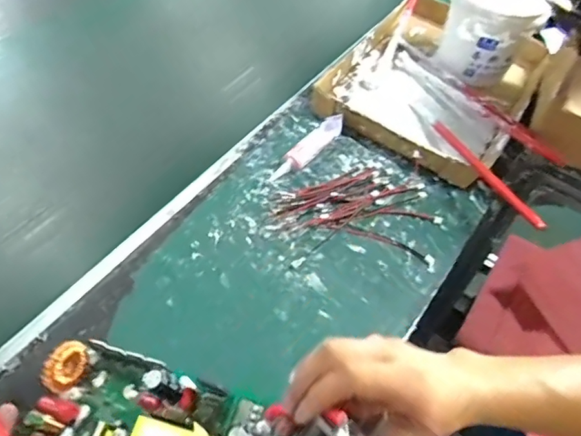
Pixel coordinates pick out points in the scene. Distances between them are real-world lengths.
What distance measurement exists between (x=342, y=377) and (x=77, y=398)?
0.24 m

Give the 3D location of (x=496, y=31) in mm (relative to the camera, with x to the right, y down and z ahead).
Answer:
(261, -236, 618)

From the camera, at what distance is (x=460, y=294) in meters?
1.29

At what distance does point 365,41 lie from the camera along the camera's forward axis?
0.72 m

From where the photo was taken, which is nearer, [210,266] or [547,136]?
[210,266]

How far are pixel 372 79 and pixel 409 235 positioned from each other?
0.853 feet

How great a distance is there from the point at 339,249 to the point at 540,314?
678 millimetres

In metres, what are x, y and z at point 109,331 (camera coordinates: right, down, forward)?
(-0.167, 0.105, 0.453)

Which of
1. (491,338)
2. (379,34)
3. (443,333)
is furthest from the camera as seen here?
(443,333)

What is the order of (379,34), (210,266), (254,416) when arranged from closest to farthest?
(254,416), (210,266), (379,34)

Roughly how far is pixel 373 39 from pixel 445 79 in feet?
0.43

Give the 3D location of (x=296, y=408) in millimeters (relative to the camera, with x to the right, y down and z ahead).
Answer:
(3, 116, 307)

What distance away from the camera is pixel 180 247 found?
51.4 centimetres

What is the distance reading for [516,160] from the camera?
633 mm

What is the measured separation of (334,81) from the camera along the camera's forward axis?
677 millimetres

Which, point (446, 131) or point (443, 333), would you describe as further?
point (443, 333)

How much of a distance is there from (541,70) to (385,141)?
276 millimetres

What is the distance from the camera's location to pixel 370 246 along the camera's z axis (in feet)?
1.75

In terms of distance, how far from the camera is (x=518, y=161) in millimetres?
632

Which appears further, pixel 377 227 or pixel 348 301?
pixel 377 227

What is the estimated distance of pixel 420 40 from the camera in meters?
0.77

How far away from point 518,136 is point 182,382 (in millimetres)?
479

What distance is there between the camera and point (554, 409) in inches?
14.22
